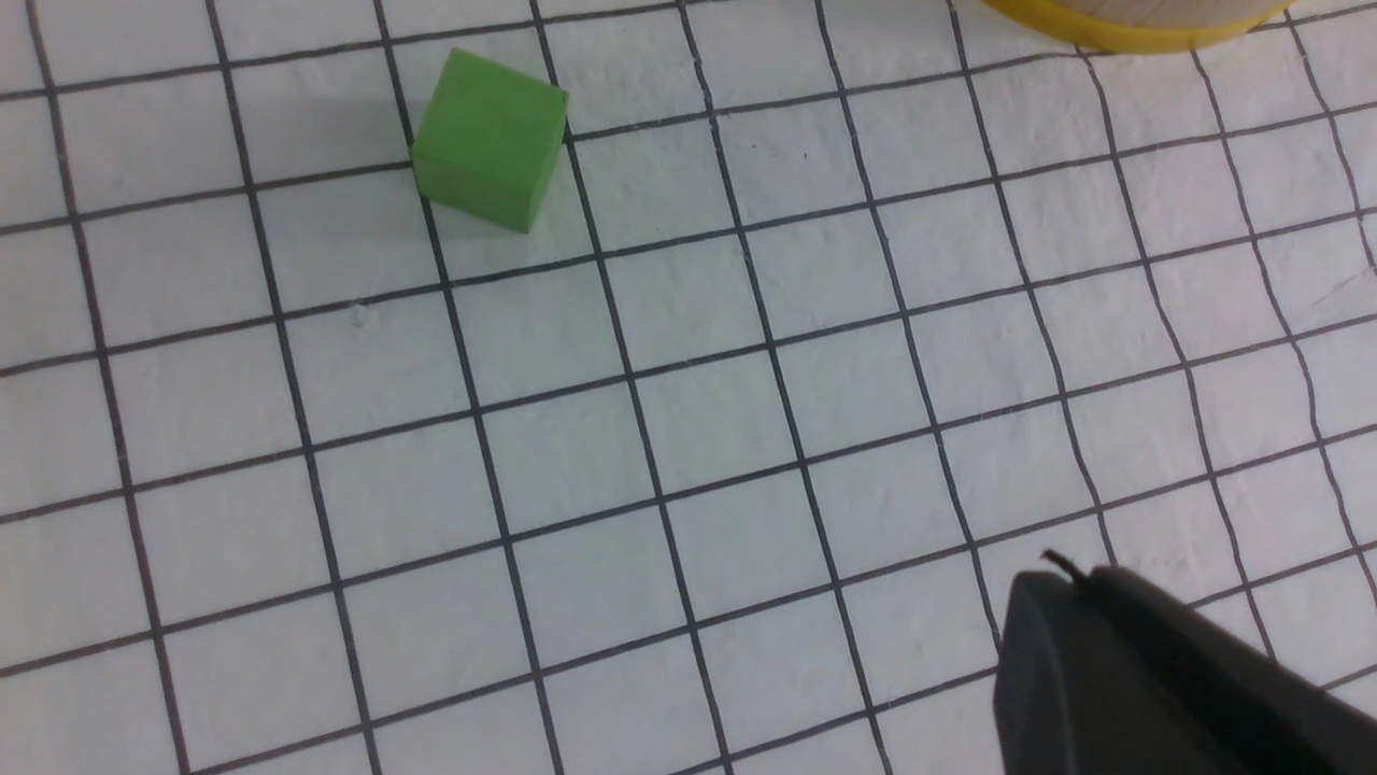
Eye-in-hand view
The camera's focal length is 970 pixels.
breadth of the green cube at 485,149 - 38 mm.
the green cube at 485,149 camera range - 278 mm.
